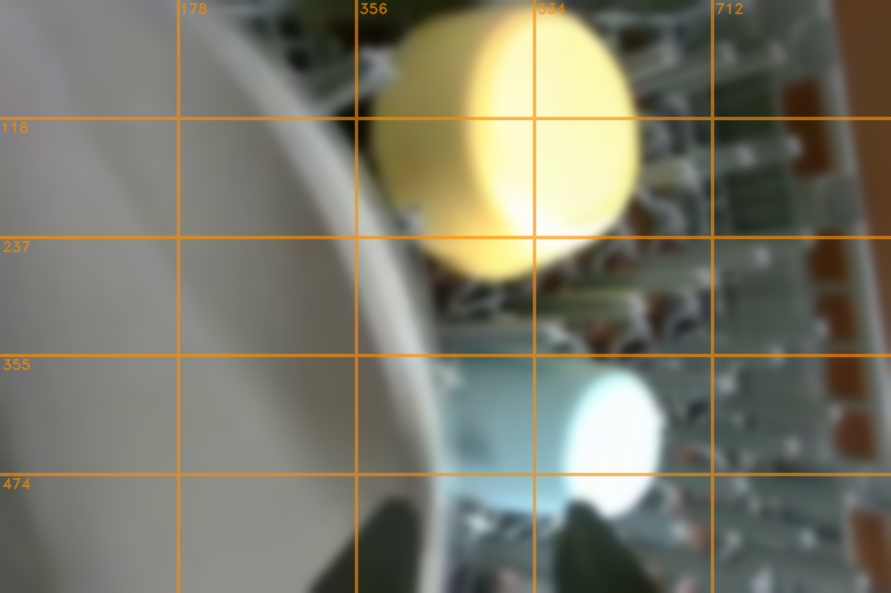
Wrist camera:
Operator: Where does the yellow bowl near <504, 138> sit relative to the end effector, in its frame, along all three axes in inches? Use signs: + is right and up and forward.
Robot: (0.2, 0.3, 7.4)
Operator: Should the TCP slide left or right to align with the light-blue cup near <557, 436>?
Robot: right
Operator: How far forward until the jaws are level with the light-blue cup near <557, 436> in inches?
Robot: 5.6
